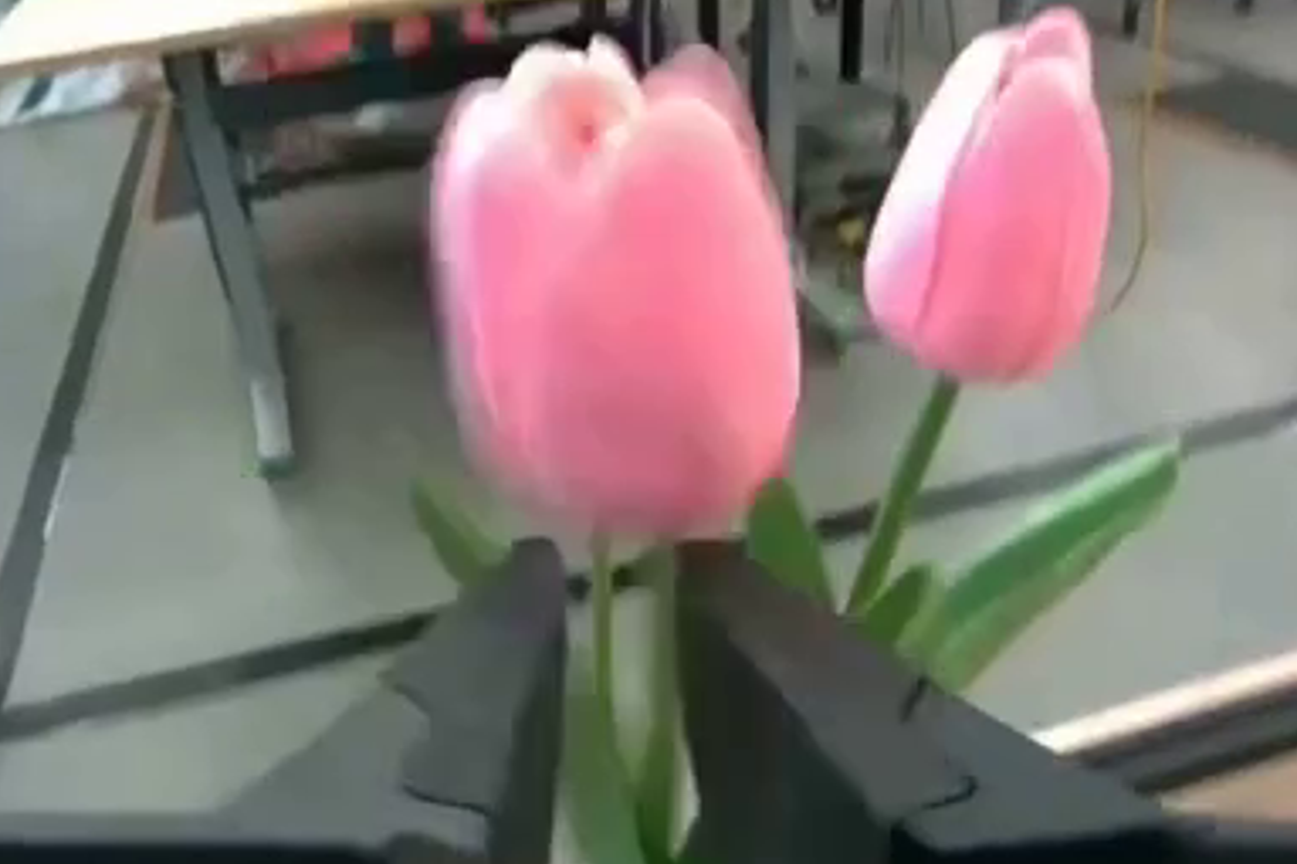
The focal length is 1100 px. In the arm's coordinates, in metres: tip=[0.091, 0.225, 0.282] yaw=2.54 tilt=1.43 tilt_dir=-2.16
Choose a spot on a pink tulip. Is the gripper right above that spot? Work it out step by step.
Pink tulip: pixel (614, 249)
Spot straight below the gripper: (622, 584)
Offset right in the image ≈ 0.002 m
Offset up in the image ≈ -0.002 m
Image right, in the arm's axes = (cos(yaw), sin(yaw)) = (cos(2.54), sin(2.54)) = (-0.824, 0.566)
Image up, in the arm's axes = (-sin(yaw), cos(yaw)) = (-0.566, -0.824)
Move = offset right · image right + offset up · image up = 0.002 · (-0.824, 0.566) + (-0.002) · (-0.566, -0.824) = (-0.001, 0.003) m
Goal = tip + move = (0.091, 0.225) + (-0.001, 0.003) = (0.090, 0.228) m
Length of the move = √((-0.001)² + 0.003²) = 0.003 m
Lined up (within 0.02 m)? 0.003 < 0.02, so yes
